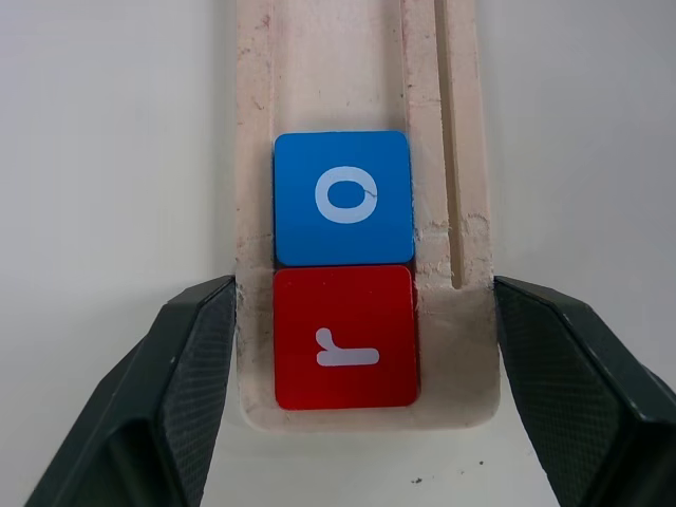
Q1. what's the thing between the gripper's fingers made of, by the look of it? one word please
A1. wood

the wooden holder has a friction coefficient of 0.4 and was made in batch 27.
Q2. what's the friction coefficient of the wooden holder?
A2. the wooden holder's friction coefficient is 0.4.

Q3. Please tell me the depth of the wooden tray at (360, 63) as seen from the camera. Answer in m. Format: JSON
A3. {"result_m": 0.110}

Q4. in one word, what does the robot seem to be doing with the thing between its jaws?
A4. grasping

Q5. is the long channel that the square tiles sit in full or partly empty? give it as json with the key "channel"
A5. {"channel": "partly empty"}

